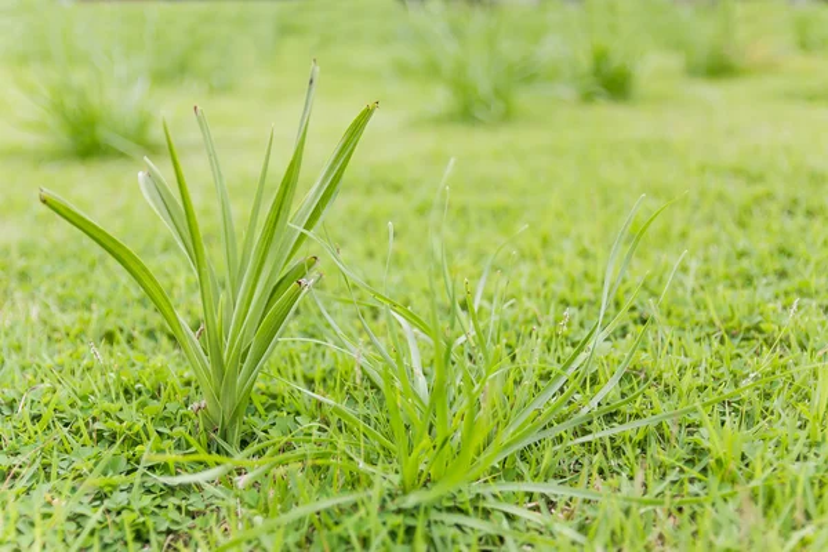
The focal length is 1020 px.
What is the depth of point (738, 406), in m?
0.617
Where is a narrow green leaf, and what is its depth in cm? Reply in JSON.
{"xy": [267, 239], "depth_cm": 59.5}
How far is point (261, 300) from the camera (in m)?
0.591
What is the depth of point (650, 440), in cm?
59.4
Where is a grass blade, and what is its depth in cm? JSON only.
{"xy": [200, 271], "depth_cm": 58.3}
